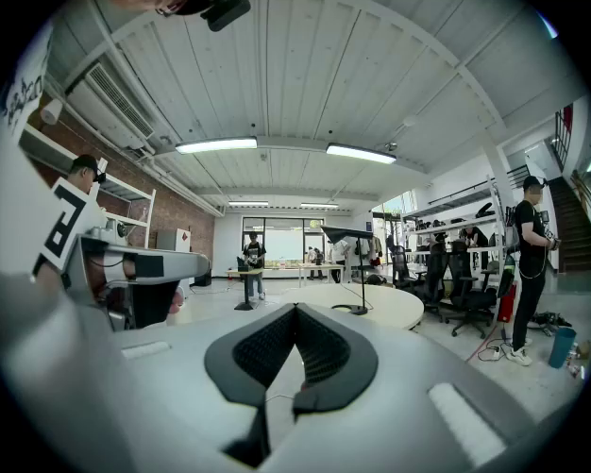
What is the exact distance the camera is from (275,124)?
4.893 feet

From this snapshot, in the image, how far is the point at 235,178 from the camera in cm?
282.7

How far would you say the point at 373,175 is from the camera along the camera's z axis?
8.393 feet

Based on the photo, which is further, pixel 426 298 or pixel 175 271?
pixel 426 298

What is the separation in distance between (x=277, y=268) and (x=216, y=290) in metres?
1.949

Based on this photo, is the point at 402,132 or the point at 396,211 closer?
the point at 402,132

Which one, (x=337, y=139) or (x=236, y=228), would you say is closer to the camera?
(x=337, y=139)

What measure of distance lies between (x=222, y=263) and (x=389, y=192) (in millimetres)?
5371

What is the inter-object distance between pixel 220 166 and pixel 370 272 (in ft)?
16.247

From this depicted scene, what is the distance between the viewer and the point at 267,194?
330.2cm

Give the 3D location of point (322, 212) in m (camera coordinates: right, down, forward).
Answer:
(0.900, -0.791, 4.682)

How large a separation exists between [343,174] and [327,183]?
48.9cm

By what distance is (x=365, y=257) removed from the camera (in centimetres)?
470.6

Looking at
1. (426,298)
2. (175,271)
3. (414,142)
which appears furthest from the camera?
(414,142)

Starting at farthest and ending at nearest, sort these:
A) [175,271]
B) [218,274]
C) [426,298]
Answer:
[218,274] > [426,298] > [175,271]

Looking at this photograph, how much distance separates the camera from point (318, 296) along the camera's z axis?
0.936 m

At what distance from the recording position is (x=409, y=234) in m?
2.219

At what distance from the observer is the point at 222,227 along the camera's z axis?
4493 millimetres

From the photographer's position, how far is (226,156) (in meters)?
2.072

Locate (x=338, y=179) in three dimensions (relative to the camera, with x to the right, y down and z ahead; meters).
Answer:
(0.916, -1.215, 2.859)

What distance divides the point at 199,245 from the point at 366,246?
5363mm

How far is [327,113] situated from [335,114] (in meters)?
0.101

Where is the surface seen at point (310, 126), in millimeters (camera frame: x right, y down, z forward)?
(176, -1383, 1518)
